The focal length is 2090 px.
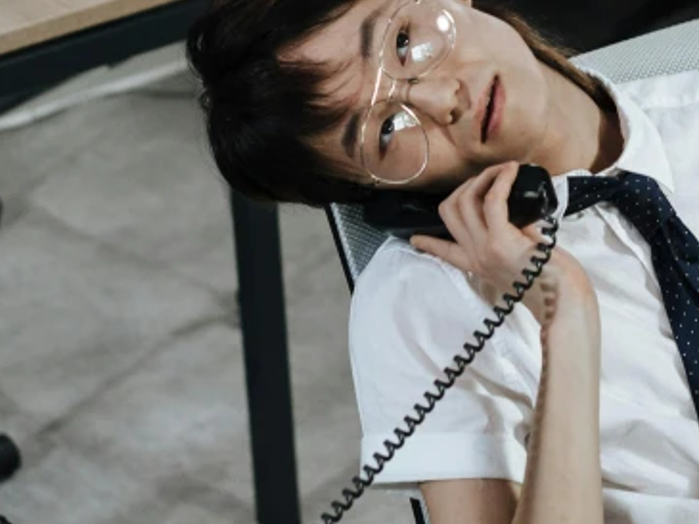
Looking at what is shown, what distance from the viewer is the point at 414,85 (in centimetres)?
156

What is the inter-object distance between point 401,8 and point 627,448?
1.24 feet

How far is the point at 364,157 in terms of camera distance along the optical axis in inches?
62.2

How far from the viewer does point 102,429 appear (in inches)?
121

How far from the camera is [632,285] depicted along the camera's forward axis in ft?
5.28

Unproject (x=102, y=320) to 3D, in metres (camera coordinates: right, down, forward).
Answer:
(-0.39, 0.09, 3.32)

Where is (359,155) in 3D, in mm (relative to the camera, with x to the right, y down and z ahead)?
(7, -80, 1578)

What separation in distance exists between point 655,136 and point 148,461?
1466mm

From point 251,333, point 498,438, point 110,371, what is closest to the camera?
point 498,438

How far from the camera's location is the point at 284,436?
109 inches

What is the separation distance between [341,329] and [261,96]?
1.72 meters

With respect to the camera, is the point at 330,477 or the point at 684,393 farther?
the point at 330,477

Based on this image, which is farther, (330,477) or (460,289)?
(330,477)

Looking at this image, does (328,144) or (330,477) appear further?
(330,477)

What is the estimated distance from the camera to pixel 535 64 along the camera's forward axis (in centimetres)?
163

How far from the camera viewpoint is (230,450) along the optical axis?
300cm

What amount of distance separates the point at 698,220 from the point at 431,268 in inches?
9.4

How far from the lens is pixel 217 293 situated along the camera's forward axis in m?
3.37

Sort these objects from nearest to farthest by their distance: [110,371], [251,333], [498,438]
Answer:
[498,438]
[251,333]
[110,371]

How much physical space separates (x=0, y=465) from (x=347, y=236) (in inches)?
54.7

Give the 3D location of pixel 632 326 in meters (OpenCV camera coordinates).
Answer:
(0.22, 0.05, 1.60)

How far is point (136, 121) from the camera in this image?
12.9 ft

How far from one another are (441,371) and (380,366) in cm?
5
